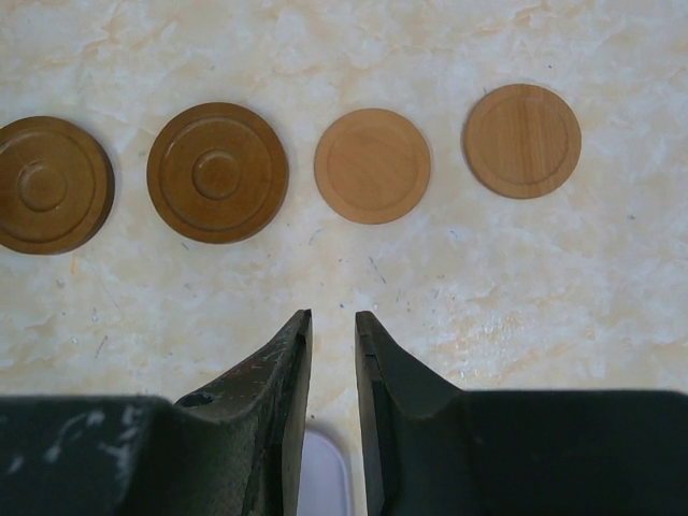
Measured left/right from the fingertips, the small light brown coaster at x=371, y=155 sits 1 in to the right.
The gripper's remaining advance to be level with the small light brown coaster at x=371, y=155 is 8 in.
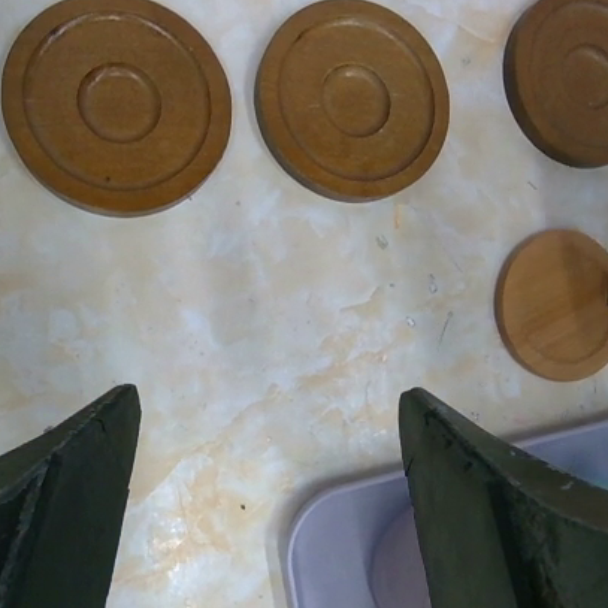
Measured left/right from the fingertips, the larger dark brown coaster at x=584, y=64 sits 7 in to the right.
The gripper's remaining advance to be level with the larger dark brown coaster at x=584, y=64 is 10 in.
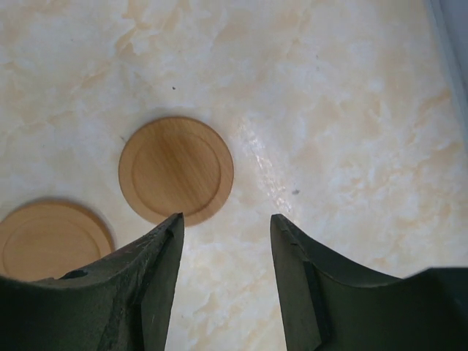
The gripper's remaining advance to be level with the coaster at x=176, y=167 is 3 in.
